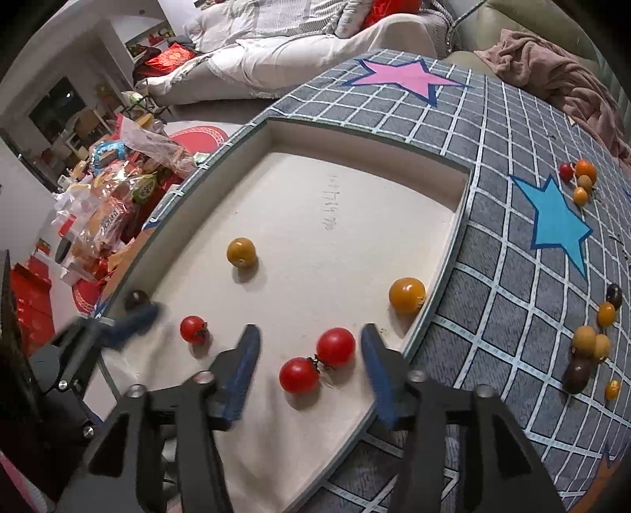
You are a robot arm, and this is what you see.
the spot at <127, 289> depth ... 169 mm
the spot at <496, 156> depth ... 183 mm
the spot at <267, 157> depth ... 234 mm
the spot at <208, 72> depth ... 1072 mm
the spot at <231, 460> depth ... 120 mm
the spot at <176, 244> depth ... 199 mm
